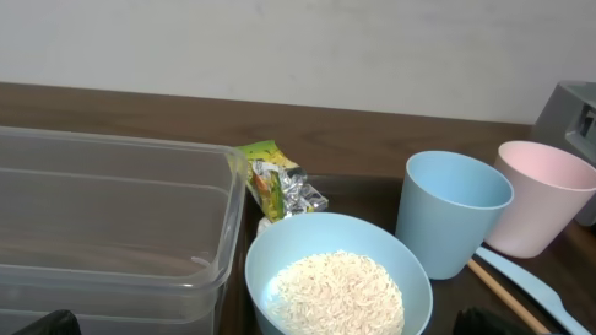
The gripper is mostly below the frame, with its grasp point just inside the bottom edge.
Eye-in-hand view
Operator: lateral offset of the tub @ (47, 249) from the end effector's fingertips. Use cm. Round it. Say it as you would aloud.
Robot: Left eighteen centimetres.
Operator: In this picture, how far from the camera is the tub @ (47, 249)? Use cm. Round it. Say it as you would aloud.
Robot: Thirty-one centimetres.
